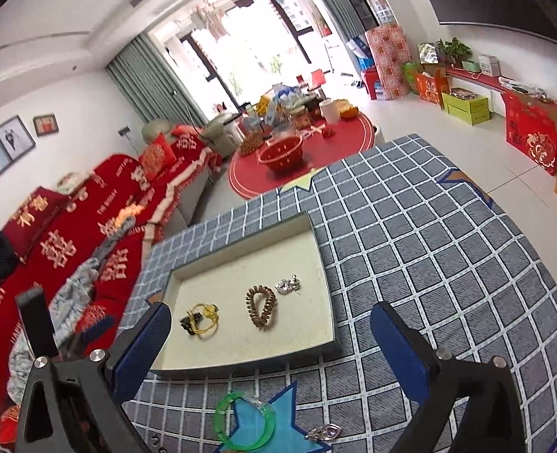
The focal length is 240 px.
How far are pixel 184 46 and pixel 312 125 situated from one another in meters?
4.19

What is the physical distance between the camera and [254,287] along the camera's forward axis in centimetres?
31.5

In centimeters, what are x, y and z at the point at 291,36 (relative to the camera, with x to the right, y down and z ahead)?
(28.3, -364.7, 345.0)

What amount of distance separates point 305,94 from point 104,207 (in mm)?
1717

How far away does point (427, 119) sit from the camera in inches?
58.02

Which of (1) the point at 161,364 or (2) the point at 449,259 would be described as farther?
(1) the point at 161,364

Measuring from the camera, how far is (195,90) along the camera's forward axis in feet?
10.53

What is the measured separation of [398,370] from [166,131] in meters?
3.05

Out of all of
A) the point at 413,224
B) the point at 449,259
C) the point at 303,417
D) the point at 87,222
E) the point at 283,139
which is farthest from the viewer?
the point at 87,222

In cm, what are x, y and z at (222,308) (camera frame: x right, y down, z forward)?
(-8.4, 12.4, 33.8)

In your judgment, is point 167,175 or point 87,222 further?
point 167,175

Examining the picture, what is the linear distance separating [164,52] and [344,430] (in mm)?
3922

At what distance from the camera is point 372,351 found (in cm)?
20.2

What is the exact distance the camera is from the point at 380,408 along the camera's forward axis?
0.15 meters

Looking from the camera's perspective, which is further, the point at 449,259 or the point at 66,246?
the point at 66,246

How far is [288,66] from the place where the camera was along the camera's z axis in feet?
12.67

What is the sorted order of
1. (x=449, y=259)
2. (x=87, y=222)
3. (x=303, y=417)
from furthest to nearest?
(x=87, y=222) > (x=449, y=259) > (x=303, y=417)

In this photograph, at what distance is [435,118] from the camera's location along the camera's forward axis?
56.22 inches

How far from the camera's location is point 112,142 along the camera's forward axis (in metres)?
2.22

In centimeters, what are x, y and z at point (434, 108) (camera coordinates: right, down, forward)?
(135.8, -103.4, 154.0)

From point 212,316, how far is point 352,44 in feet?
10.58

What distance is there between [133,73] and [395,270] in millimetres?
3861

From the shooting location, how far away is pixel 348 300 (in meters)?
0.26
